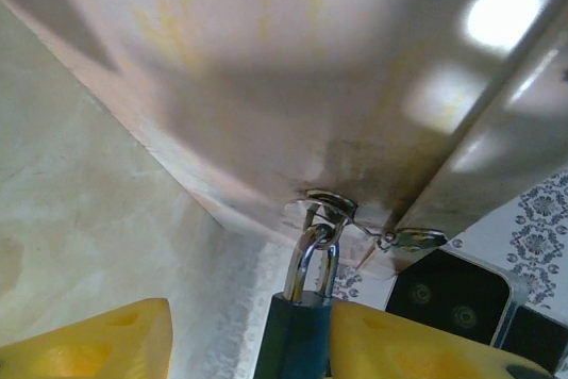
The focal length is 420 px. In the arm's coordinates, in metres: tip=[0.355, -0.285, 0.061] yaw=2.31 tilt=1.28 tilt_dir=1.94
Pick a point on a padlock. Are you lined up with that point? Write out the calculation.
Padlock: pixel (299, 351)
Spot straight below the gripper: (250, 321)
Error right in the picture ≈ 0.000 m
Error up in the picture ≈ -0.006 m
Picture right, in the arm's axes = (cos(yaw), sin(yaw)) = (cos(2.31), sin(2.31)) = (-0.674, 0.739)
Picture up, in the arm's axes = (-sin(yaw), cos(yaw)) = (-0.739, -0.674)
Move = error right × picture right + error up × picture up = 0.000 × (-0.674, 0.739) + (-0.006) × (-0.739, -0.674) = (0.004, 0.004) m
Target = tip + move = (0.355, -0.285) + (0.004, 0.004) = (0.359, -0.281) m
Distance to move = √(0.004² + 0.004²) = 0.006 m
Lined up (within 0.02 m)? 0.006 < 0.02, so yes
